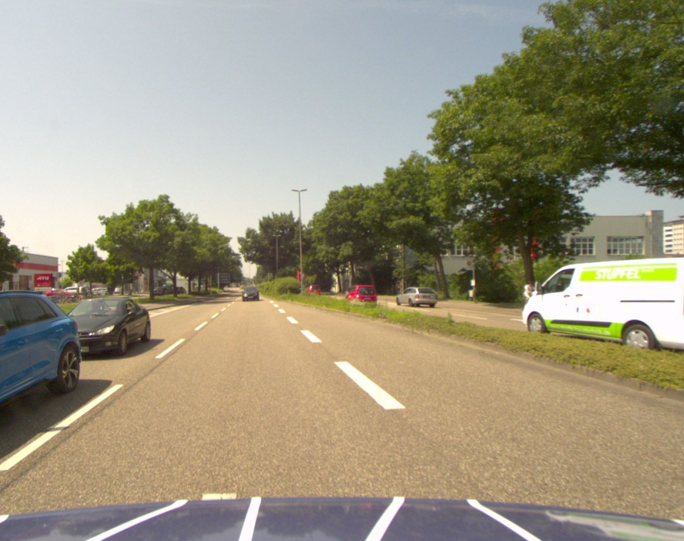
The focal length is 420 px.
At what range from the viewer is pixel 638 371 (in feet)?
22.3

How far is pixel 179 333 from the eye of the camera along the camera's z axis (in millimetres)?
14635

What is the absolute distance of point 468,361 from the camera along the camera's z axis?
30.2 ft

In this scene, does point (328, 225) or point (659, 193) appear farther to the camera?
point (328, 225)

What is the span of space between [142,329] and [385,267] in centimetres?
5589

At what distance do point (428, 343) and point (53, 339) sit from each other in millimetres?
9044

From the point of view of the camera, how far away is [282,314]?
22.9m

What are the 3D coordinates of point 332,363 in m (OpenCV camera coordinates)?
(-0.28, 1.94, 8.87)

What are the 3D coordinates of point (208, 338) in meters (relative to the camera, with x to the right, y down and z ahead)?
(-4.42, 2.20, 13.06)

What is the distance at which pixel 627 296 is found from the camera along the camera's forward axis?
9.78 m

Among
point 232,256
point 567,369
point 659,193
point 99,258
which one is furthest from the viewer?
point 232,256

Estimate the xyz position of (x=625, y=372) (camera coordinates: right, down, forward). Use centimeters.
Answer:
(383, 145, 683)

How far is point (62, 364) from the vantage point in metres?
5.48

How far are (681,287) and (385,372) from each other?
209 inches

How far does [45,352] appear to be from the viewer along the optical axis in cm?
503

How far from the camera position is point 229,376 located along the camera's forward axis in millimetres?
7512

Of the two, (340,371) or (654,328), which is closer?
(340,371)

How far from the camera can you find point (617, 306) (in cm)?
991

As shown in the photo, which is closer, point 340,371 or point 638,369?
point 638,369

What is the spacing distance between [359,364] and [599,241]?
80796 millimetres

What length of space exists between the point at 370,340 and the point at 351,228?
48560 mm

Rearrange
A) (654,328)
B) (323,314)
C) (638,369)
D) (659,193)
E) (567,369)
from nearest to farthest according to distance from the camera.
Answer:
1. (638,369)
2. (567,369)
3. (654,328)
4. (323,314)
5. (659,193)

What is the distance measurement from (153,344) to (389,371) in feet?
24.3
